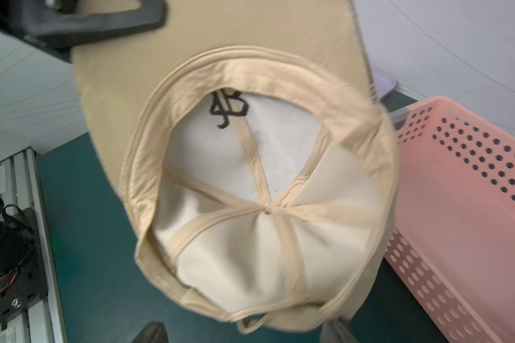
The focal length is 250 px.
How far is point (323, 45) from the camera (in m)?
0.154
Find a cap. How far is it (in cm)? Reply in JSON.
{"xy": [244, 140], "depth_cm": 20.7}
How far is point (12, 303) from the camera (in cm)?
38.0
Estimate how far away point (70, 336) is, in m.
0.353
